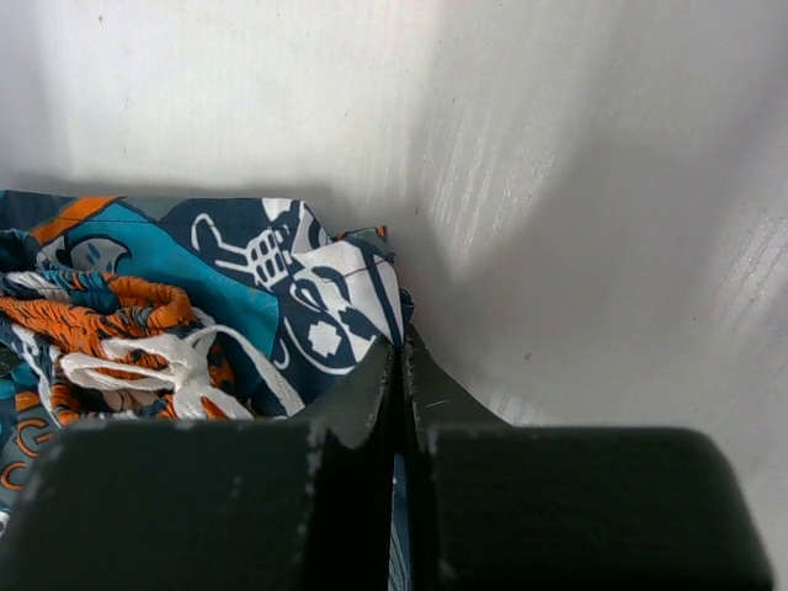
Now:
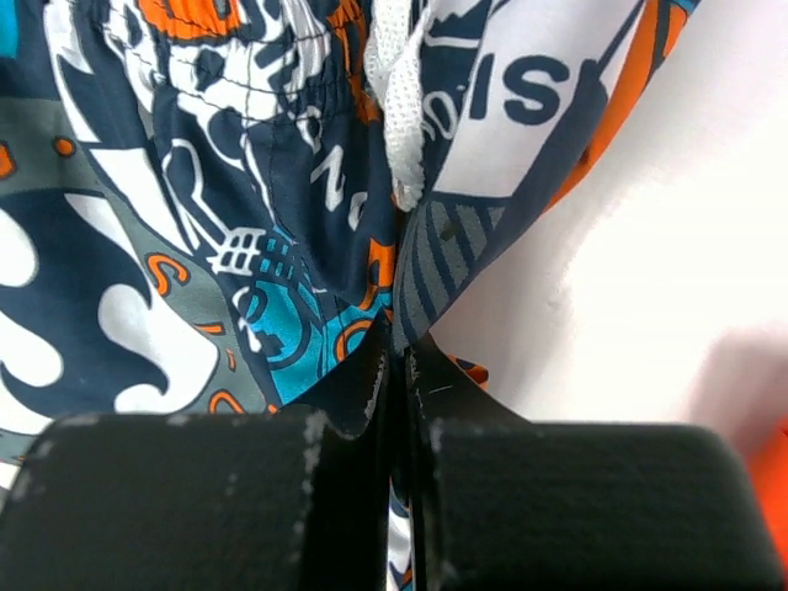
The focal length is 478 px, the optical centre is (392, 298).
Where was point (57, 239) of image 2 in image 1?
hidden
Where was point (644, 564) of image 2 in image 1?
on the gripper
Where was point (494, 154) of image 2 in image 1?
hidden
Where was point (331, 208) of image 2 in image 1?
hidden
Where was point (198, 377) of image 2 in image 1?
hidden
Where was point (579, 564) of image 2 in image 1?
on the gripper
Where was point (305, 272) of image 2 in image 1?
hidden
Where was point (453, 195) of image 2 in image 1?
hidden
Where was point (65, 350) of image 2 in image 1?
hidden
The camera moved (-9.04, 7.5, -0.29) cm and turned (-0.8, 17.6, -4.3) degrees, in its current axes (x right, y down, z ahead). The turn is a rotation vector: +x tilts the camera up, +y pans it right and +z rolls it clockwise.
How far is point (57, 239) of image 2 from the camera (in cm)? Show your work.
In image 1: hidden, so can't triangulate
Estimated depth ≈ 16.7 cm
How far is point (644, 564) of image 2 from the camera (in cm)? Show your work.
In image 1: it moves with the camera, so can't triangulate
Estimated depth ≈ 2.9 cm
